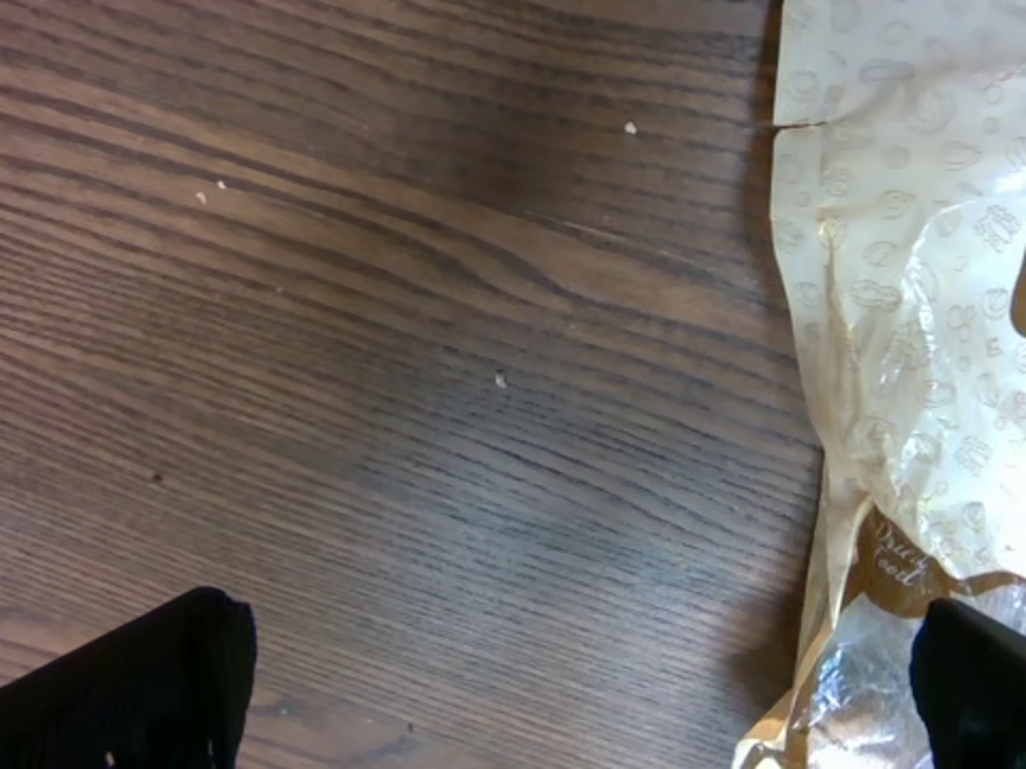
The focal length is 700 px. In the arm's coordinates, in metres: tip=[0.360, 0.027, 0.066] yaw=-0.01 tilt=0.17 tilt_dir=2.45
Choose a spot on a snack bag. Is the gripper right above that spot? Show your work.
Snack bag: at (1016, 182)
Going straight down, the gripper lands at: (613, 422)
Error right in the image ≈ 0.066 m
Error up in the image ≈ 0.059 m
Image right, in the arm's axes = (cos(yaw), sin(yaw)) = (cos(-0.01), sin(-0.01)) = (1.000, -0.010)
Image up, in the arm's axes = (-sin(yaw), cos(yaw)) = (0.010, 1.000)
Move = error right * image right + error up * image up = 0.066 * (1.000, -0.010) + 0.059 * (0.010, 1.000) = (0.067, 0.058) m
Target = tip + move = (0.360, 0.027) + (0.067, 0.058) = (0.427, 0.085) m
Length of the move = sqrt(0.067^2 + 0.058^2) = 0.089 m
Lined up (within 0.02 m)? 0.089 >= 0.02, so no
